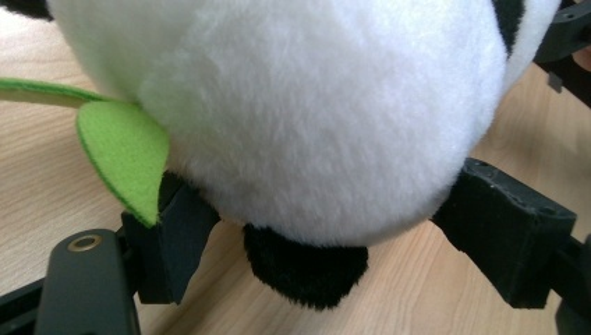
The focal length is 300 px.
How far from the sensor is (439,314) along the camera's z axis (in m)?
0.155

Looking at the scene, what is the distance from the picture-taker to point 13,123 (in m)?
0.123

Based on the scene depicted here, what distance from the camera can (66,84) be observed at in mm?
141

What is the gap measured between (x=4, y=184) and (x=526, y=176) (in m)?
0.344

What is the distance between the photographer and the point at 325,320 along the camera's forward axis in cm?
13.1

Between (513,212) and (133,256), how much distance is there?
0.083 meters

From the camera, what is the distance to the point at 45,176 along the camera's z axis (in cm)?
11.7

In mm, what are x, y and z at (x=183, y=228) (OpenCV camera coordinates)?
(-27, 14, 72)

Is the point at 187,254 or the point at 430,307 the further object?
the point at 430,307

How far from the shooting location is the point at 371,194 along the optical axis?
3.07 inches

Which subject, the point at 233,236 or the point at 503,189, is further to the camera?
the point at 233,236

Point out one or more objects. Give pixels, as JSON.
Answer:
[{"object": "green felt leaf", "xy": [126, 157]}]

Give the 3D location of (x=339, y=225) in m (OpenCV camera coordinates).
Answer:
(0.012, 0.015, 0.081)

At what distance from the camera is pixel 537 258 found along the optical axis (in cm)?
6.5

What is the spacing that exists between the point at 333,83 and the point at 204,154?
1.53 inches

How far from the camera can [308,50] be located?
0.064 meters

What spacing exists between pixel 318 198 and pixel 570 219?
0.174 feet

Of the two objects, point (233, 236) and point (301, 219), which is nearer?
point (301, 219)
